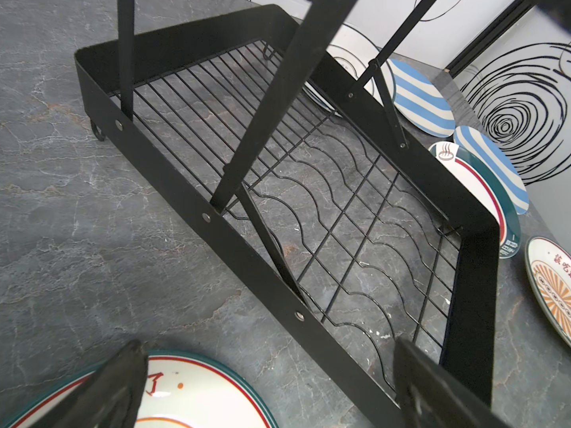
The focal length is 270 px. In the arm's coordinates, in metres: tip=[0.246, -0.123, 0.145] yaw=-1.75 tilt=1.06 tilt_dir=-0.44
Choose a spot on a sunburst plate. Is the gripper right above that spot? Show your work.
Sunburst plate: pixel (206, 385)
Where the gripper would land: (201, 358)
Error right in the image ≈ 0.005 m
Error up in the image ≈ -0.015 m
Image right, in the arm's axes = (cos(yaw), sin(yaw)) = (cos(-1.75), sin(-1.75)) = (-0.178, -0.984)
Image up, in the arm's axes = (-sin(yaw), cos(yaw)) = (0.984, -0.178)
Move = error right · image right + error up · image up = 0.005 · (-0.178, -0.984) + (-0.015) · (0.984, -0.178) = (-0.016, -0.002) m
Goal = tip + move = (0.246, -0.123) + (-0.016, -0.002) = (0.230, -0.125) m
Distance to move = √((-0.016)² + (-0.002)²) = 0.016 m
Lined up (within 0.02 m)? 0.016 < 0.02, so yes
